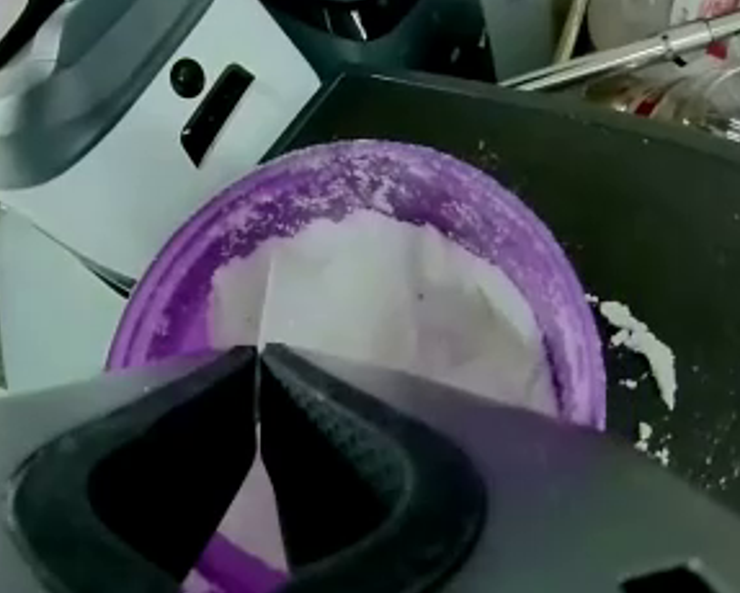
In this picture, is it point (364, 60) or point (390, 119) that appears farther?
point (364, 60)

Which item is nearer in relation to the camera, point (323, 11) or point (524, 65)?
point (323, 11)

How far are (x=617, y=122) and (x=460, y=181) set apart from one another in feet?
0.768

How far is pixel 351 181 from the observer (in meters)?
0.158

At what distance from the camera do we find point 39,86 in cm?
28.1

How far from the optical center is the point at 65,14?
267mm

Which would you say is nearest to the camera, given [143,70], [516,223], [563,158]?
[516,223]

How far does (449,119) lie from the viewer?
0.325 meters

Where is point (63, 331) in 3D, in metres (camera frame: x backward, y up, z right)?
(-1.931, -0.338, -1.766)

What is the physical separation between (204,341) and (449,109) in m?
0.284

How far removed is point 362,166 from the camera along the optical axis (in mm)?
147

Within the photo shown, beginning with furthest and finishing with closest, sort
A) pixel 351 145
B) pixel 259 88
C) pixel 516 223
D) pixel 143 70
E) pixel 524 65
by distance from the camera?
pixel 524 65
pixel 259 88
pixel 143 70
pixel 351 145
pixel 516 223

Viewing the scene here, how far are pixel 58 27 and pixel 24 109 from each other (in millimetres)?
108

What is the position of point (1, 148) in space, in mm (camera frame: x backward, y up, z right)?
(-301, 143, -429)

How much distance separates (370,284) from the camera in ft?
0.572

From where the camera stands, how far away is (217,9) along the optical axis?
0.398 meters

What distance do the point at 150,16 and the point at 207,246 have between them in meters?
0.393

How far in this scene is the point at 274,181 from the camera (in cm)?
15.8

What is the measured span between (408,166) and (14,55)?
0.591m

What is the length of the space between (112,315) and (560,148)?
2183 millimetres

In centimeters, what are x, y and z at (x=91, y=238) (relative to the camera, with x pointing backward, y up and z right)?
(-46.0, 5.9, -39.0)

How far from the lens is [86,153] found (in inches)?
13.49

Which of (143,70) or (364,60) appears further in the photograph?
(364,60)
